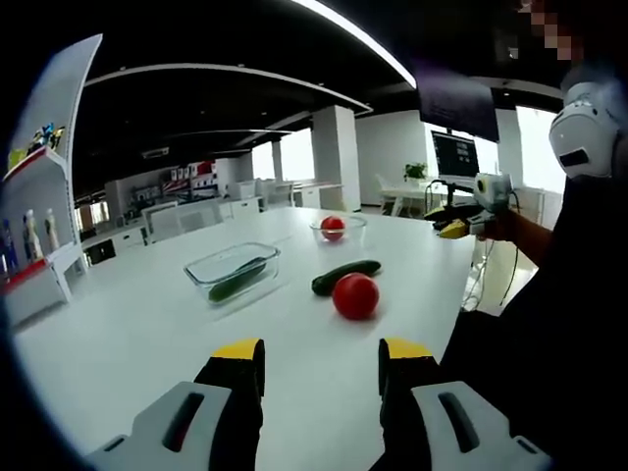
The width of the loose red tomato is 7.0 centimetres.
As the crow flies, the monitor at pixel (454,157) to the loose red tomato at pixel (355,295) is 94.5 centimetres.
